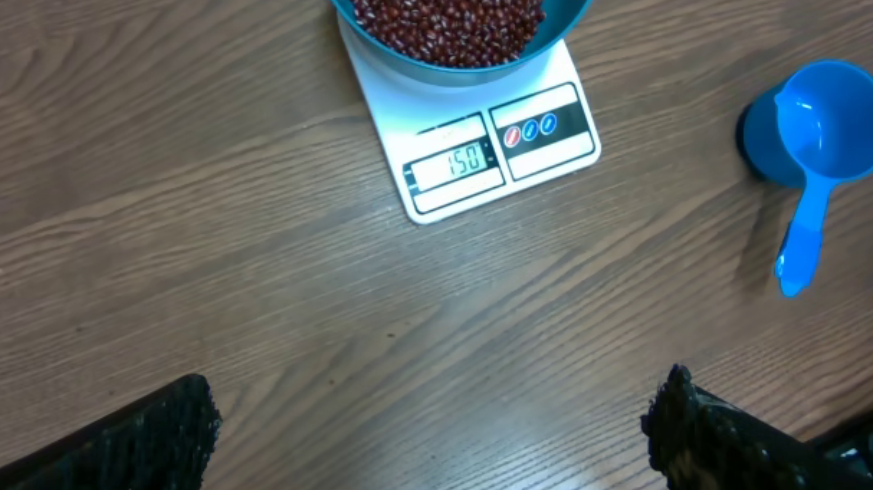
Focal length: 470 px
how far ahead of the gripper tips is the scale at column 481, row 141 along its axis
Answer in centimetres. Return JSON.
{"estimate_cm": 26.2}
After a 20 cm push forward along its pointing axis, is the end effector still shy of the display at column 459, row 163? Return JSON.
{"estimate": true}
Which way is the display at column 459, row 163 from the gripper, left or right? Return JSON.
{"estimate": "right"}
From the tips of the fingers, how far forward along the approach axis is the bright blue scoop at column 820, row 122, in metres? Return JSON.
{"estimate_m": 0.302}
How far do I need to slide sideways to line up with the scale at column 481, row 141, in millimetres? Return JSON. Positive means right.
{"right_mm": 27}
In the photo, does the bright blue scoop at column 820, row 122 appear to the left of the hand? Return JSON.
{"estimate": false}
